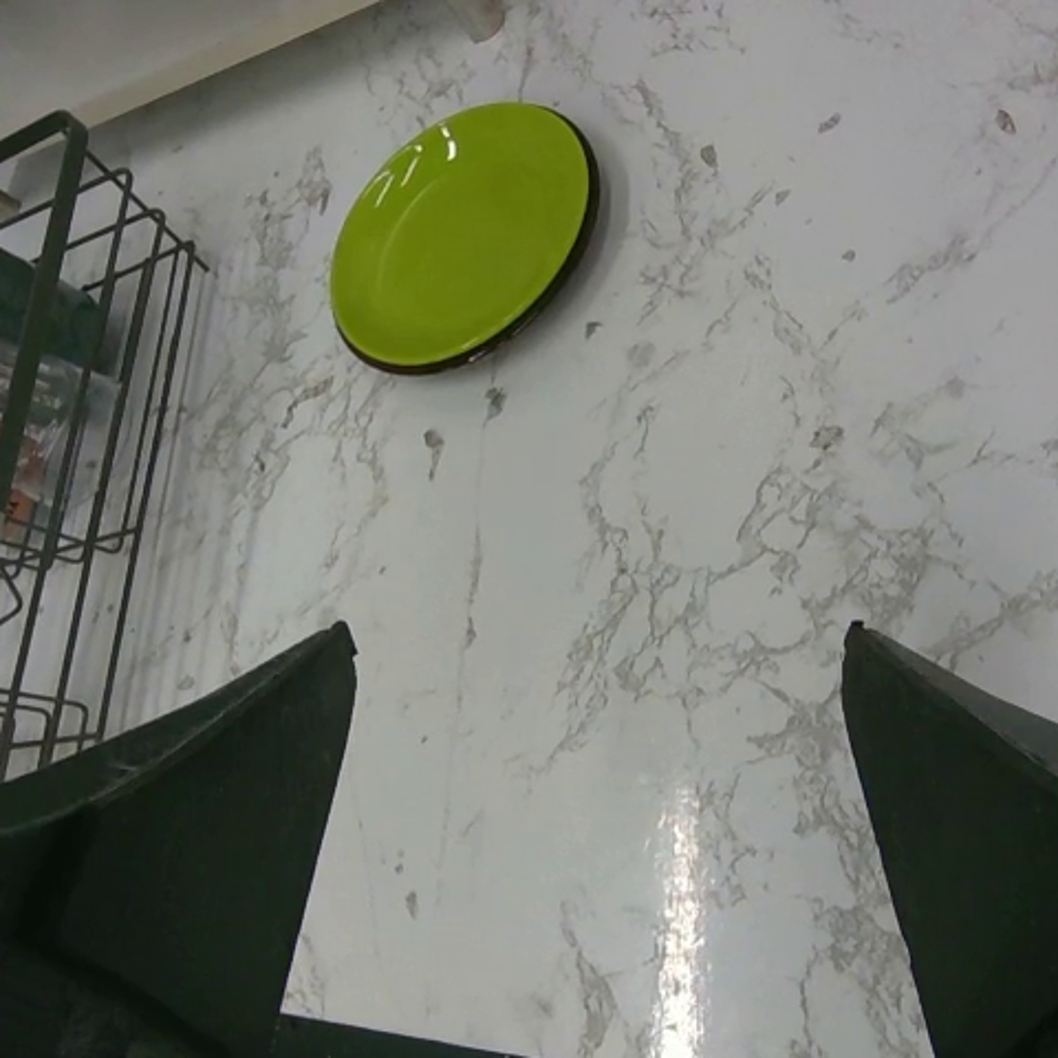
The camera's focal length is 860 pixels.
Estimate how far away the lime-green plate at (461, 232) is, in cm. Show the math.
Actual size: about 15.5 cm
Edge pixels: (346, 344), (577, 126)
Size in the image = sqrt((577 - 346)^2 + (344 - 126)^2) = 318 px
Depth = focal length * actual size / size in the image = 860 * 15.5 / 318 = 41.9 cm
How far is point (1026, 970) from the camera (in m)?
0.085
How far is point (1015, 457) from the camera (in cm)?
30.3
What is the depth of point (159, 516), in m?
0.491
